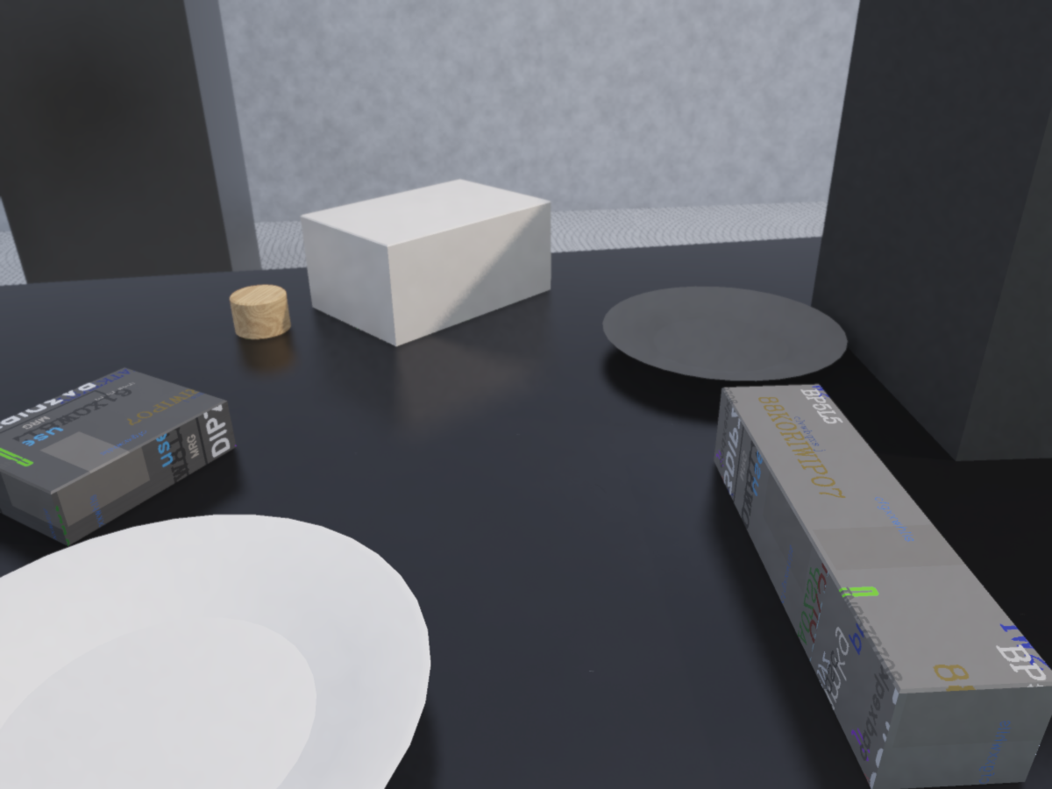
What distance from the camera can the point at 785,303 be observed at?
549 millimetres

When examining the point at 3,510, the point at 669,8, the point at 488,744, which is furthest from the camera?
the point at 669,8

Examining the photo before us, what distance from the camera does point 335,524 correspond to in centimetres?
36.1

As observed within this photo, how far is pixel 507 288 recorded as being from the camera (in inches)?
22.87

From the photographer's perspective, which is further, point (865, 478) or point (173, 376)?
point (173, 376)

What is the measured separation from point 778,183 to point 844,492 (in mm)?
3494

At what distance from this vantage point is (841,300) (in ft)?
1.731

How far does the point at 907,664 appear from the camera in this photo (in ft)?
0.762

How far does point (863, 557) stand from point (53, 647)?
0.277m

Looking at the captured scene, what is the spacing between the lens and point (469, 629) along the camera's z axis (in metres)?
0.304

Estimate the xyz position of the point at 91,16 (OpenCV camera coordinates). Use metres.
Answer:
(-1.003, -0.874, 1.919)

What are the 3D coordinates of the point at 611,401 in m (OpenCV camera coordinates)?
(0.047, 0.004, 0.459)

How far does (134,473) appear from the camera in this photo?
0.369 metres

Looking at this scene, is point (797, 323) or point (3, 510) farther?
point (797, 323)

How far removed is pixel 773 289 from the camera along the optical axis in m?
0.611

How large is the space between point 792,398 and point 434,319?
0.823ft

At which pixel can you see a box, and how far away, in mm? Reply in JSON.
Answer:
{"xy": [427, 258], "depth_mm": 520}

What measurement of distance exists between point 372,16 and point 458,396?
301.6 centimetres
